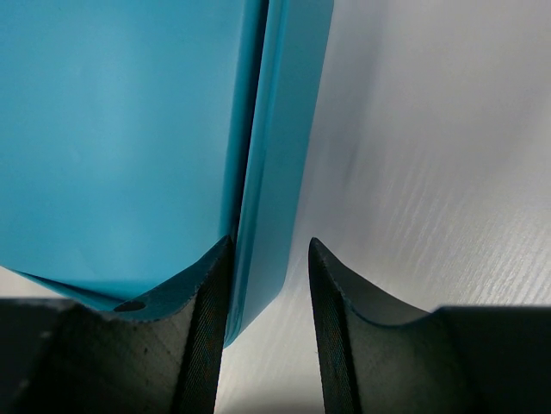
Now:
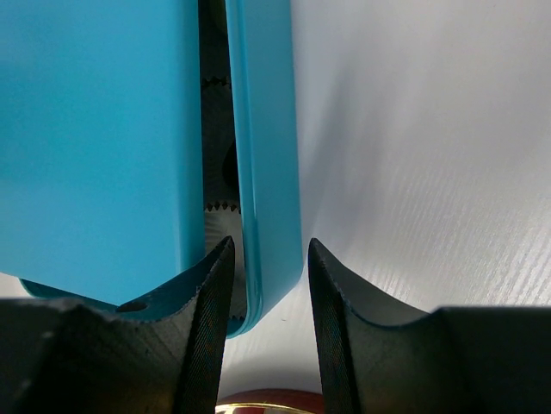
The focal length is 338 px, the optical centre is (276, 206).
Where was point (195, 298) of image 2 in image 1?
on the gripper
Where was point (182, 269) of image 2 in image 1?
moved
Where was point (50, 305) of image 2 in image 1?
on the gripper
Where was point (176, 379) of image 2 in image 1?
on the gripper
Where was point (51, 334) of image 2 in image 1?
on the gripper
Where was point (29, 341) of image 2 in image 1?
on the gripper
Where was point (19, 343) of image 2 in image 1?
on the gripper
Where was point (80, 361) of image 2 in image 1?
on the gripper
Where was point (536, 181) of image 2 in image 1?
out of view
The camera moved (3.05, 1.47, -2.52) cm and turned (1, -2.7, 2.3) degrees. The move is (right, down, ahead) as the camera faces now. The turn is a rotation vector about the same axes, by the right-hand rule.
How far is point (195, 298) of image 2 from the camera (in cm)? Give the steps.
Match in image 1: it moves with the camera, so can't triangulate
Depth ≈ 8.3 cm
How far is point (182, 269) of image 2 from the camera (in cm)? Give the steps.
Match in image 1: it moved, so can't triangulate
Depth ≈ 13.6 cm
